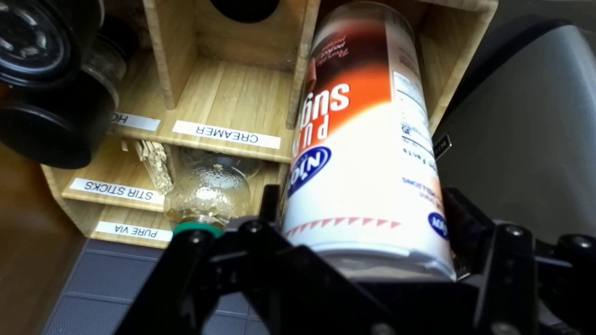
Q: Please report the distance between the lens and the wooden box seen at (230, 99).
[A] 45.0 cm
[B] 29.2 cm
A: [B] 29.2 cm
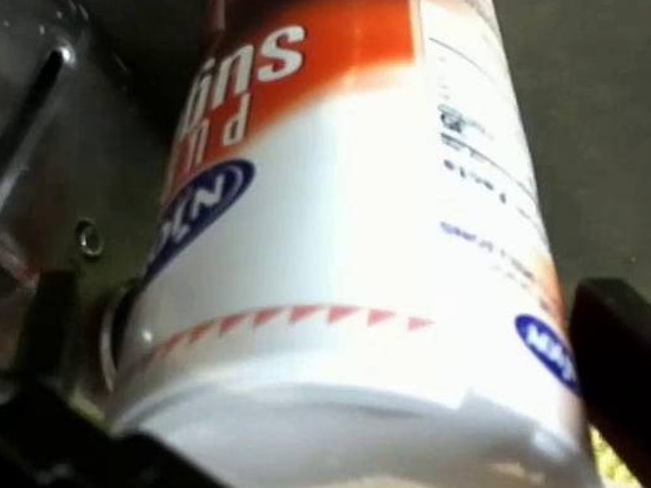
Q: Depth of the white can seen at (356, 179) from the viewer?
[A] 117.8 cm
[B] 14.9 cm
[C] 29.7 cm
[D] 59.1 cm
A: [B] 14.9 cm
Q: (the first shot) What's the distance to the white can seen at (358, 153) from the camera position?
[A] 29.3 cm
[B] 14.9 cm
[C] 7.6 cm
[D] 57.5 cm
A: [B] 14.9 cm
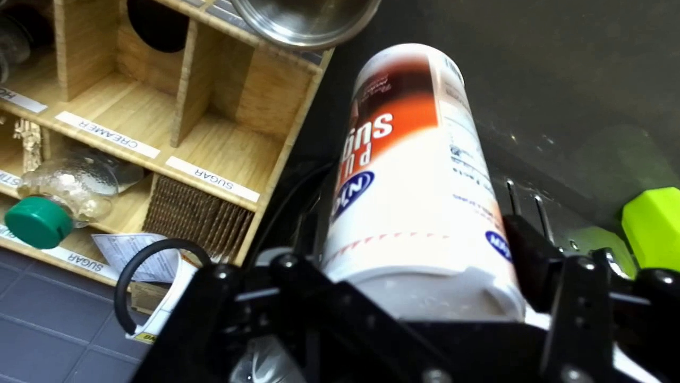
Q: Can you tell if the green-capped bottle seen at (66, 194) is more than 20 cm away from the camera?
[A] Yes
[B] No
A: [A] Yes
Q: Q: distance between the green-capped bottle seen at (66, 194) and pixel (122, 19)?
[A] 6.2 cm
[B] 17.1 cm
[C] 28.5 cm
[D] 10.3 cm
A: [B] 17.1 cm
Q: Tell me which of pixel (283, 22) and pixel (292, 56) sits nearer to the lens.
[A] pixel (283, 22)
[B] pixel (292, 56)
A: [A] pixel (283, 22)
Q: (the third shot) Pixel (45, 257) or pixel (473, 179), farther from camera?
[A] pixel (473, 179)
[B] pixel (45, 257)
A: [B] pixel (45, 257)
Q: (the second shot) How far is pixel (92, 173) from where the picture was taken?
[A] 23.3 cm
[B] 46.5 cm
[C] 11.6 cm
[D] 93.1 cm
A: [A] 23.3 cm
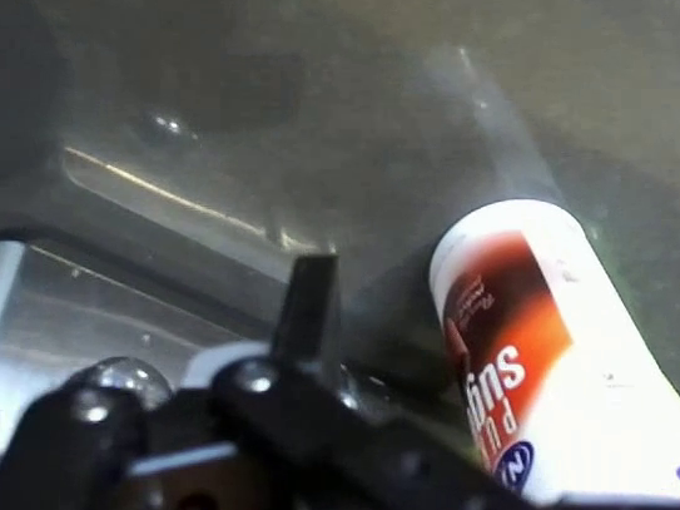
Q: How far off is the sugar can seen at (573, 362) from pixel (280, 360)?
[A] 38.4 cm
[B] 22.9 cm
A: [B] 22.9 cm
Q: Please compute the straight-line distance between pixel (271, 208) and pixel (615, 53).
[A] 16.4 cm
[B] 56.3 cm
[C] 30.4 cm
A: [A] 16.4 cm
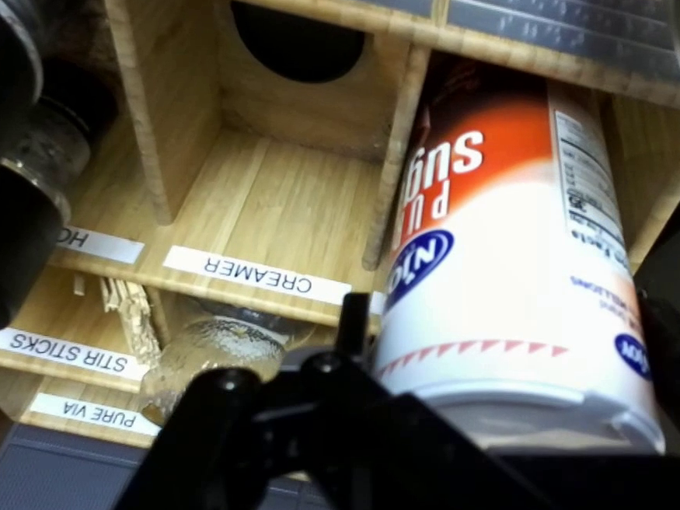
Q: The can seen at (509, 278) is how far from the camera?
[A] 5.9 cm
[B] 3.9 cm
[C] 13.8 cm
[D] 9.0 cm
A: [C] 13.8 cm
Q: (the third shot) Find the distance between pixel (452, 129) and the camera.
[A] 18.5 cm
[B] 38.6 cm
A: [A] 18.5 cm
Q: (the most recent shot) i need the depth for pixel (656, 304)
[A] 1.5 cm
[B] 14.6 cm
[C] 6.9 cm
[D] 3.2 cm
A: [B] 14.6 cm
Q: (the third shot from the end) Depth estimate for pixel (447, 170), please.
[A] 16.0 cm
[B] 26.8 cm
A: [A] 16.0 cm
